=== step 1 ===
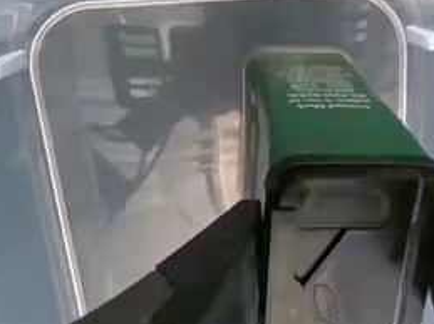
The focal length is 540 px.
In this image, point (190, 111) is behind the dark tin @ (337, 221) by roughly 9.0 centimeters.
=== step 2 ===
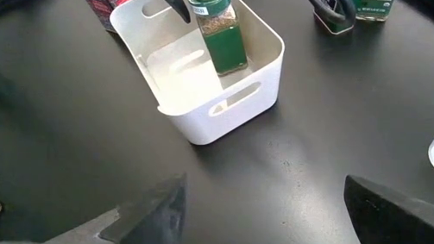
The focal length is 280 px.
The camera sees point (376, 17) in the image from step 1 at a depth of 16.4 centimeters.
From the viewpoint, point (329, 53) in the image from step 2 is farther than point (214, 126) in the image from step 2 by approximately 5.9 centimeters.
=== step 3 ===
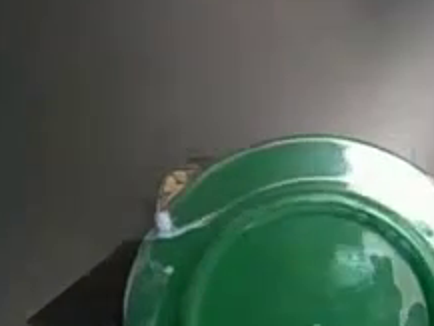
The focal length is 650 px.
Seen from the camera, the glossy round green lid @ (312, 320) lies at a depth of 7.7 centimeters.
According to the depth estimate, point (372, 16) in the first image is 16.4 centimeters from the camera.
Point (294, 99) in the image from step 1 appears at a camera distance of 11.3 centimeters.
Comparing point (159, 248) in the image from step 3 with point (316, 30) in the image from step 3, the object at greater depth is point (316, 30) in the image from step 3.
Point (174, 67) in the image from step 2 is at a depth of 40.2 centimeters.
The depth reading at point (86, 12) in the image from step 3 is 26.5 centimeters.
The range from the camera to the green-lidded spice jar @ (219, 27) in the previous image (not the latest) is 31.4 centimeters.
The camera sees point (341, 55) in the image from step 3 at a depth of 26.6 centimeters.
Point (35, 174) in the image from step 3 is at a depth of 25.8 centimeters.
